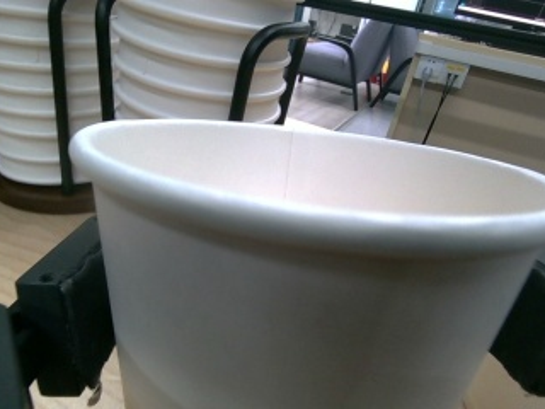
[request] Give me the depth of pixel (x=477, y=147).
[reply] Pixel (x=477, y=147) sits about 1.431 metres away.
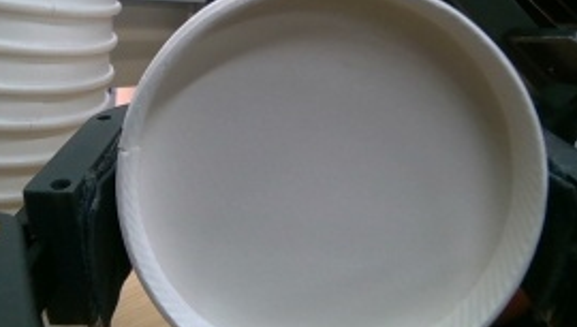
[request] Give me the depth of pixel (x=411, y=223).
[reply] Pixel (x=411, y=223) sits about 0.087 metres away.
